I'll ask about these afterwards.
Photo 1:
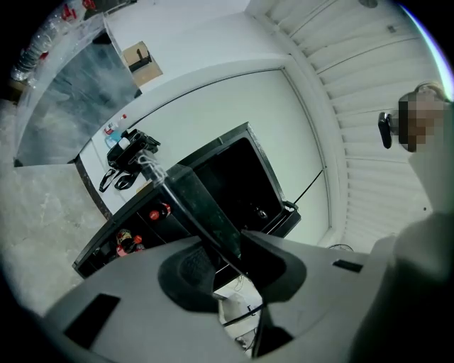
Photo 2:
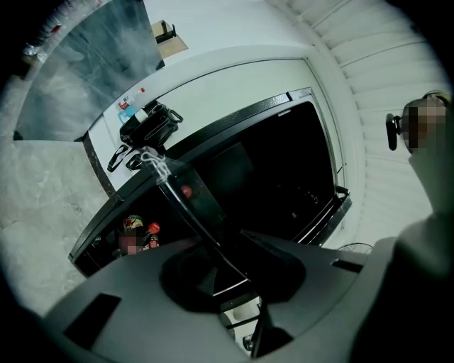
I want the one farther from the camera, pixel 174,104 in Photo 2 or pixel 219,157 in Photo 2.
That's pixel 174,104 in Photo 2.
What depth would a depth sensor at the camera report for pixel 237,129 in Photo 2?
Maybe 0.17 meters.
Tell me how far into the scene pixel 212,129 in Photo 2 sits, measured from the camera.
It's 0.16 meters away.
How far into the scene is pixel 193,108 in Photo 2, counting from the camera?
The depth is 0.73 meters.
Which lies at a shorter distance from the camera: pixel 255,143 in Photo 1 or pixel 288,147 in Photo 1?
Pixel 255,143 in Photo 1 is closer.
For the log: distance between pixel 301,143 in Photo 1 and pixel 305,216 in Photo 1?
1.16 meters
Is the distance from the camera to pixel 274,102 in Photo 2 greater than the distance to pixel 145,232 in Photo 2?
No
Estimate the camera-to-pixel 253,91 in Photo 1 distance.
Estimated at 0.99 meters.
